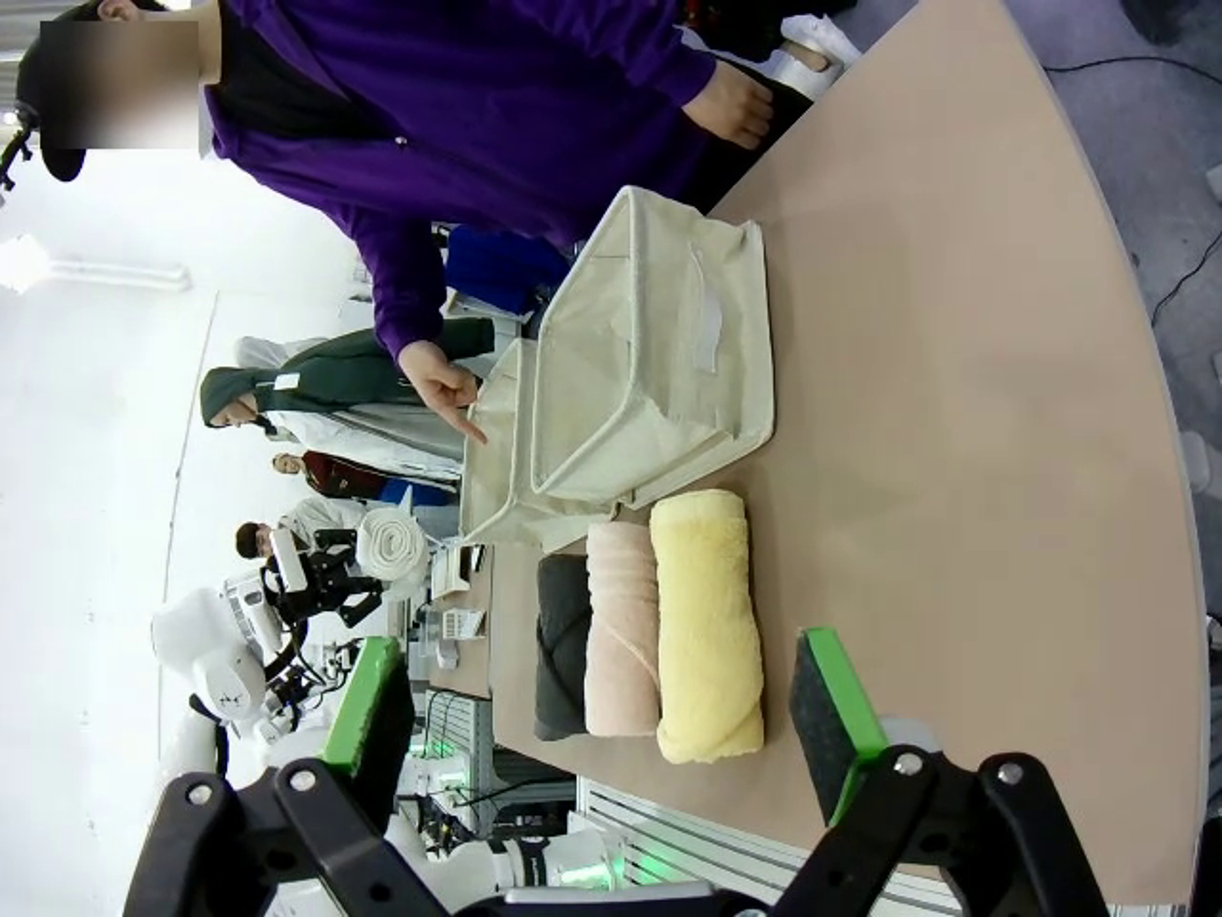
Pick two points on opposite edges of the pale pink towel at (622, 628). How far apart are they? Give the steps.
Physical size ≈ 20.8 cm
Opposite edges: (622, 522), (622, 734)
Size in pixels = 734 - 522 = 212 px
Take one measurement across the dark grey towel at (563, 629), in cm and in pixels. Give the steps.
Physical size ≈ 21.2 cm
Opposite edges: (562, 738), (564, 557)
Size in pixels = √((564 - 562)² + (738 - 557)²) = 181 px
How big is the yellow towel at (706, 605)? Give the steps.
Physical size ≈ 20.9 cm
Opposite edges: (704, 491), (711, 759)
Size in pixels = √((711 - 704)² + (759 - 491)²) = 268 px
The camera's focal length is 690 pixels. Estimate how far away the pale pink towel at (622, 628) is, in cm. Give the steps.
Distance from the camera = focal length × physical size / size in pixels = 690 × 20.8 / 212 = 67.7 cm
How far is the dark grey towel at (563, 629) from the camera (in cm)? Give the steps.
Distance from the camera = focal length × physical size / size in pixels = 690 × 21.2 / 181 = 80.8 cm
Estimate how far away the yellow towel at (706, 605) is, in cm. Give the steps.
Distance from the camera = focal length × physical size / size in pixels = 690 × 20.9 / 268 = 53.8 cm
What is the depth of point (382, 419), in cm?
215.6
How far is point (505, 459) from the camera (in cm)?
105.2
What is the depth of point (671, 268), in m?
0.551
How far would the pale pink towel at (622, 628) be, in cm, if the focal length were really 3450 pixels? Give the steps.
Distance from the camera = focal length × physical size / size in pixels = 3450 × 20.8 / 212 = 338.5 cm
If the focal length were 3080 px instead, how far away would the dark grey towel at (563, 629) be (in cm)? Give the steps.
Distance from the camera = focal length × physical size / size in pixels = 3080 × 21.2 / 181 = 360.8 cm
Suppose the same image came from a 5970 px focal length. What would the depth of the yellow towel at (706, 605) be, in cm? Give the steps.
Distance from the camera = focal length × physical size / size in pixels = 5970 × 20.9 / 268 = 465.6 cm
